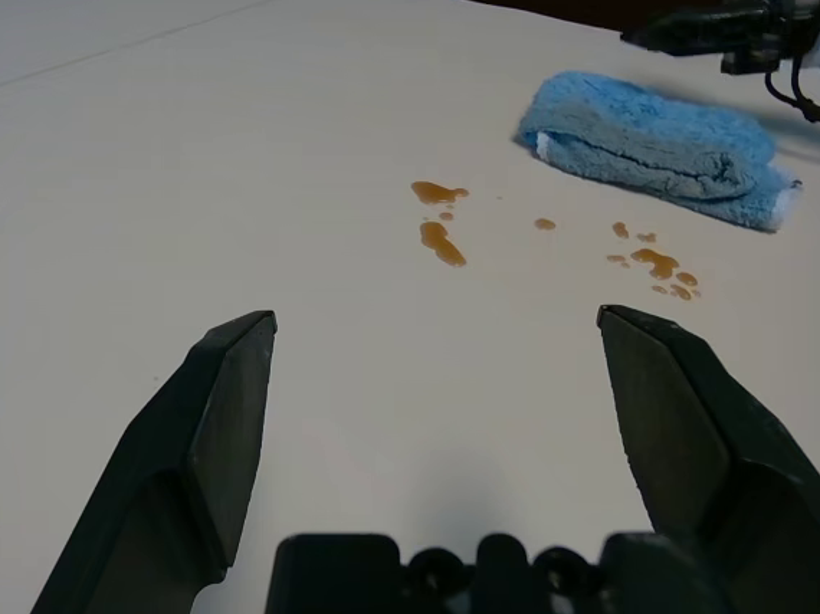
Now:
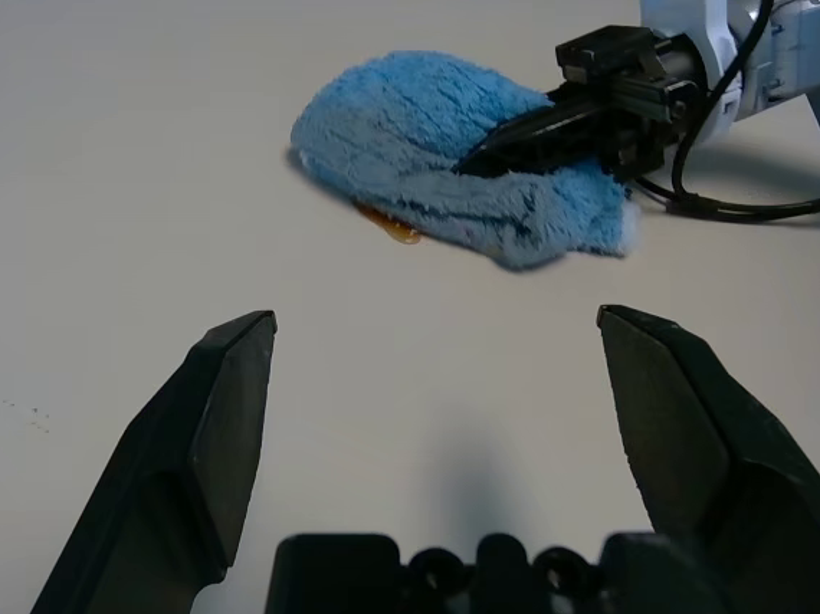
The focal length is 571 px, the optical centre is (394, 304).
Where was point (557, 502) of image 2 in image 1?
[615, 517]
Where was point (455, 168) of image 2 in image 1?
moved
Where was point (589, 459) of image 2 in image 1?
hidden
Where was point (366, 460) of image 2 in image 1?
[432, 467]
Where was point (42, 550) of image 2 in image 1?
hidden
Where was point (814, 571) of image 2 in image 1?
on the gripper
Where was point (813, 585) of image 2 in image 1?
on the gripper
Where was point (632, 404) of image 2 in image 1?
on the gripper
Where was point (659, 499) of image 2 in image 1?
on the gripper
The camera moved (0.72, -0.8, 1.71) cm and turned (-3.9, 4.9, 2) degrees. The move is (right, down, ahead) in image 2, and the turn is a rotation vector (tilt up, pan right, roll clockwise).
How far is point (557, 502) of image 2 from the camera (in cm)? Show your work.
Match in image 1: (615, 517)
Lens distortion: small
With the camera's turn undone = (615, 517) rotated by (3.9, -4.9, -2) degrees = (563, 462)
Disparity in y = 462 - 502 = -40 px
Pixels from centre = 462 - 304 = 158 px
Depth = (focal length * move down - pixels from centre * move ahead) / disparity = (571 * (-0.8) - 158 * 1.71) / (-40) = (-456.8 - 270.18) / (-40) = -726.98 / (-40) = 18.2 cm
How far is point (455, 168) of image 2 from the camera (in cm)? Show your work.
Match in image 1: it moved, so can't triangulate
Depth by eye: about 27.0 cm
